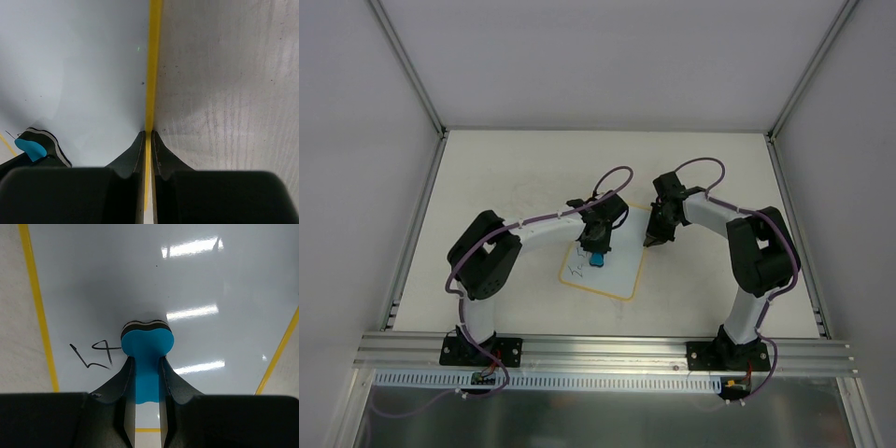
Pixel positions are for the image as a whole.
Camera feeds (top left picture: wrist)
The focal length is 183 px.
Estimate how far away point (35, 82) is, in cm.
15.3
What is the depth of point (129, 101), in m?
0.136
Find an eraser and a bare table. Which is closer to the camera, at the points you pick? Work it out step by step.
Eraser: at (30, 148), depth ≈ 19.0 cm
Bare table: at (224, 93), depth ≈ 10.9 cm
Depths: 10.9 < 19.0
Closer: bare table
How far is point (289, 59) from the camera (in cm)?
8.8
